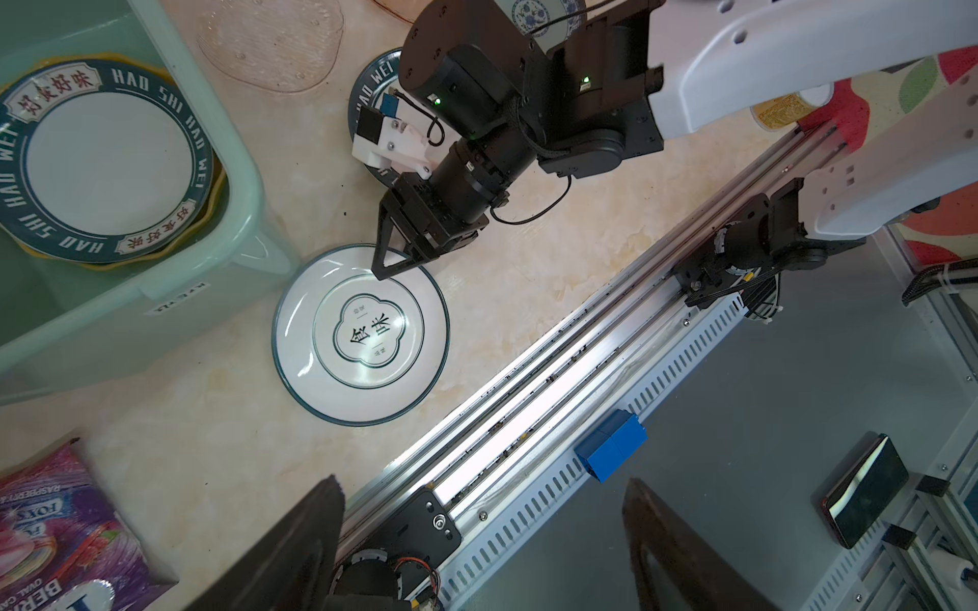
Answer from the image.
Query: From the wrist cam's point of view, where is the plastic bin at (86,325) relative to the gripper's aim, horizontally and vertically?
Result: left: 0.193 meters, up: 0.001 meters
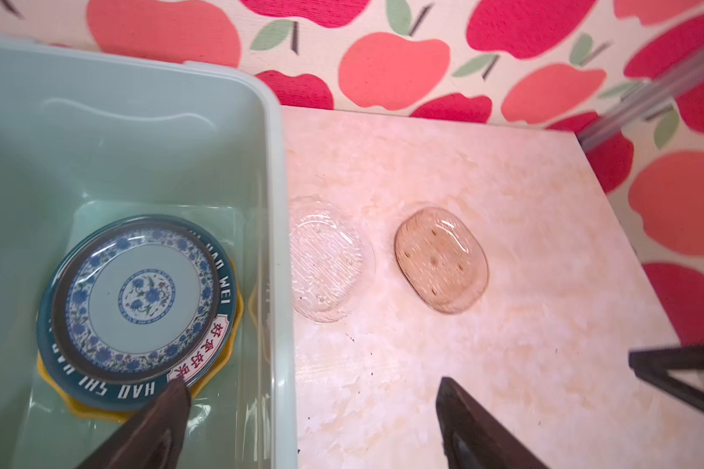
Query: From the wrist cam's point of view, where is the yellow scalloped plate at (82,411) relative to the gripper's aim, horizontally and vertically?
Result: left: 0.209 meters, down: 0.173 meters
